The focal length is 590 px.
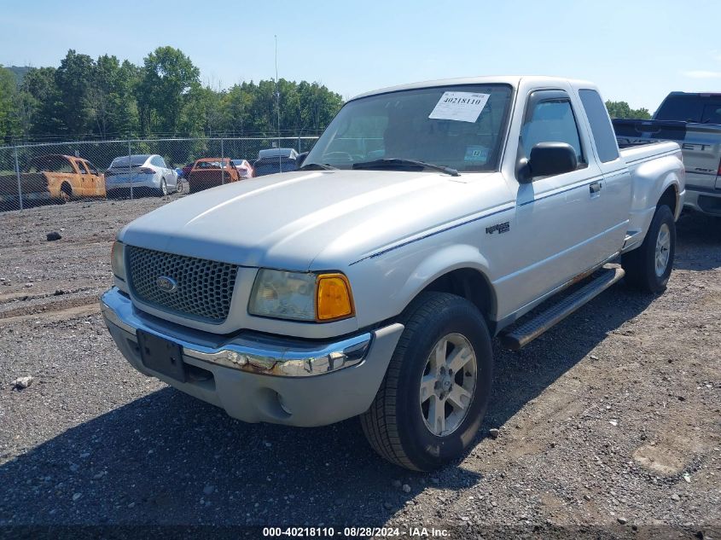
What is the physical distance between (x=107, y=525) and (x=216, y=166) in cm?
1816

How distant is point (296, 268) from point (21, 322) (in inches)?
164

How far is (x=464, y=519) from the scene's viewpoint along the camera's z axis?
8.92 ft

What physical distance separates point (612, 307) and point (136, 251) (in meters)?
4.52

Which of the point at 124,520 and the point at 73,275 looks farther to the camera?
the point at 73,275

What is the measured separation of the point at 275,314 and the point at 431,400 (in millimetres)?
999

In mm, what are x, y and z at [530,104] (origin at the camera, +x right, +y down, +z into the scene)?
(1128, -1100, 3898)

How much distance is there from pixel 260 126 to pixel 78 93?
22.6 metres

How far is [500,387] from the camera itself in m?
4.07

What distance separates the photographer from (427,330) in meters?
2.77

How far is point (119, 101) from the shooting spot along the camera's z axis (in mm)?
69312

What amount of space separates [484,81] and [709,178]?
566cm

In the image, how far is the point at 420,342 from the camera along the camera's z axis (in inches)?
108

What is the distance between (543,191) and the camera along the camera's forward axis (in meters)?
3.72

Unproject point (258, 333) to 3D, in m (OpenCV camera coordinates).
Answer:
(-0.45, 0.28, 2.61)

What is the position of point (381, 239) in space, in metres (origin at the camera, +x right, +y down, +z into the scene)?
(0.10, -0.14, 2.64)

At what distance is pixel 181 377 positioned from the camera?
9.12 feet

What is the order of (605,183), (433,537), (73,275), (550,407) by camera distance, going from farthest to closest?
(73,275)
(605,183)
(550,407)
(433,537)

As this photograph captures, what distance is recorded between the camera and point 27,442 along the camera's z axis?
343cm

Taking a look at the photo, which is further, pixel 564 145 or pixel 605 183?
pixel 605 183

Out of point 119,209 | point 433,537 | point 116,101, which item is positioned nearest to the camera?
point 433,537

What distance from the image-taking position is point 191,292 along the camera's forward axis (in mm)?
2781

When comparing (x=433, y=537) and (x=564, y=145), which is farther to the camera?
(x=564, y=145)
